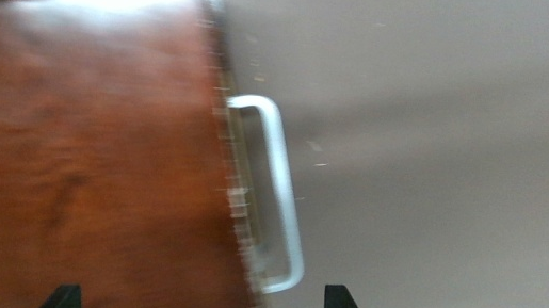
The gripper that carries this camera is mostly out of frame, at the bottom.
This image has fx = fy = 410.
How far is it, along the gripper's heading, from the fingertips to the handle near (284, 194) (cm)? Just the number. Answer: 32.3
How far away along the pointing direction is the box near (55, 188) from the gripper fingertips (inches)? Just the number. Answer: 4.1
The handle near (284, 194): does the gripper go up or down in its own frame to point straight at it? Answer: down
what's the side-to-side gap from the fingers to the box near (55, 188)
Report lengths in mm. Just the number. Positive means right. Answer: -101
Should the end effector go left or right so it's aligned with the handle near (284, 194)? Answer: right
